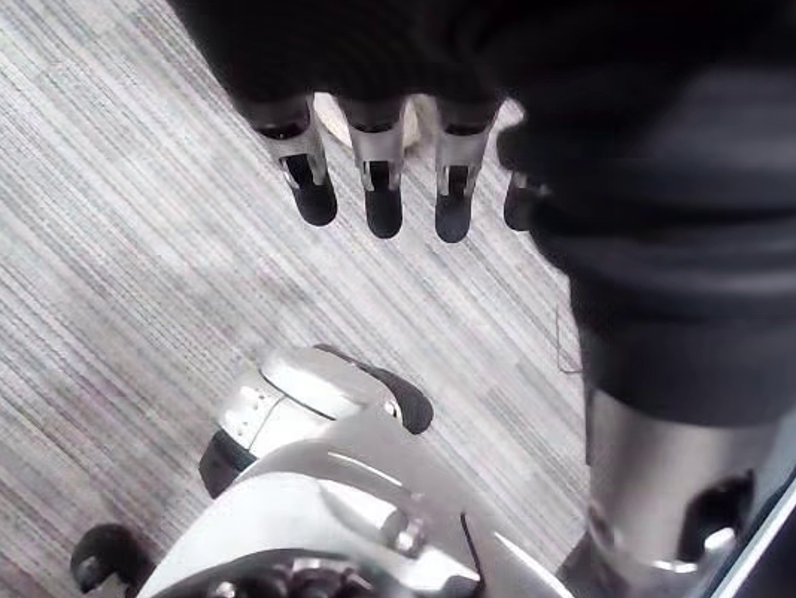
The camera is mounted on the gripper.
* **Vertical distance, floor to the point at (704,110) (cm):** 56.9
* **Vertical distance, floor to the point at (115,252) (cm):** 0.0
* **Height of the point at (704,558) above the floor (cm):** 52.7
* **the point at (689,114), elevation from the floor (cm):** 56.8
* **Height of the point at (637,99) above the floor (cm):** 56.5
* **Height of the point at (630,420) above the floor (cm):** 53.6
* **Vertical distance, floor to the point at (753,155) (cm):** 56.9
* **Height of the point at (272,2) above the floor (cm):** 53.7
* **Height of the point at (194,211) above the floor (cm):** 0.0
